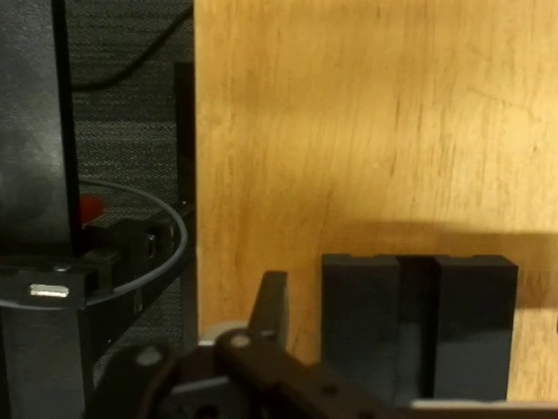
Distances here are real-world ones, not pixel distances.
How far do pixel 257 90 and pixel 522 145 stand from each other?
0.090 metres

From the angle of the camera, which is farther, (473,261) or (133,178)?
(133,178)

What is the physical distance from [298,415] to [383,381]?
91 millimetres

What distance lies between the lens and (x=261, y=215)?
17.6cm

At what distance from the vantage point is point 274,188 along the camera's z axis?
17.3 centimetres

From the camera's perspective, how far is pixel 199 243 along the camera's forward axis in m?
0.180

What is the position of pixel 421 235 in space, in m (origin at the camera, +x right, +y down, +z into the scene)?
(0.049, 0.009, 0.173)

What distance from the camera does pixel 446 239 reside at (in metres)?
0.172

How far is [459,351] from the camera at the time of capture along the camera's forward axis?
0.540ft

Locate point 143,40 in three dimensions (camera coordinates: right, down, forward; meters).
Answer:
(-0.274, -0.346, 1.085)

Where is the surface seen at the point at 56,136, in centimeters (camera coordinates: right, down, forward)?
(-12.1, -4.0, 29.5)

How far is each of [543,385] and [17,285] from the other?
24.1cm

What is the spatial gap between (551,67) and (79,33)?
43.32 inches

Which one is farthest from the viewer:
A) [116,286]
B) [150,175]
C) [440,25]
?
[150,175]

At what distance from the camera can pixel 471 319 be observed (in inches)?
6.39

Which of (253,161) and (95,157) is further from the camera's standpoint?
(95,157)

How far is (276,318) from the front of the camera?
126mm

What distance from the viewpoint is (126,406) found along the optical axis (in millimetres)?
94

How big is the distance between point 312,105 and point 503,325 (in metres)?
0.096

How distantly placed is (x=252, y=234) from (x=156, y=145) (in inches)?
38.82

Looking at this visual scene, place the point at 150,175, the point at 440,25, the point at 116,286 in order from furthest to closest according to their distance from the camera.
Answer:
the point at 150,175
the point at 116,286
the point at 440,25

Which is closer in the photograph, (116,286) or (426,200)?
(426,200)

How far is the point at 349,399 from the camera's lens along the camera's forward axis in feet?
0.285
